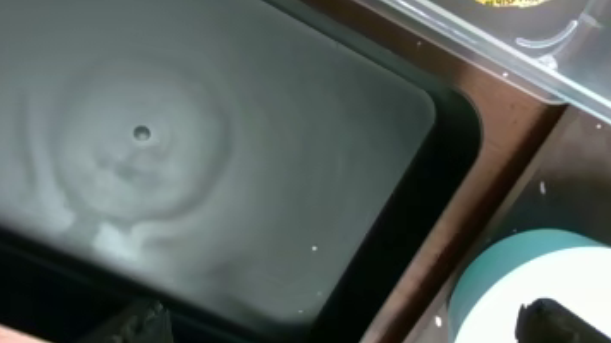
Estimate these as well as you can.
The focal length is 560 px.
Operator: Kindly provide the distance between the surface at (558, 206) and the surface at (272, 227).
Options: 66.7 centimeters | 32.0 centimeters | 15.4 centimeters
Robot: 15.4 centimeters
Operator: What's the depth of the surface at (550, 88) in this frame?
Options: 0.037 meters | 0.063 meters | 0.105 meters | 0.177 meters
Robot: 0.177 meters
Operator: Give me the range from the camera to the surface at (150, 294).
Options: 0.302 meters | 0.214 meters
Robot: 0.302 meters
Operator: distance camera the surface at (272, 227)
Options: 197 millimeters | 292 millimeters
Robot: 292 millimeters
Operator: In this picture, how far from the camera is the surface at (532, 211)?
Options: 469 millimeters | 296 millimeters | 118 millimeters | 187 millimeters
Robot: 296 millimeters
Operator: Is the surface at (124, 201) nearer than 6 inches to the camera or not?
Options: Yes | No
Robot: No
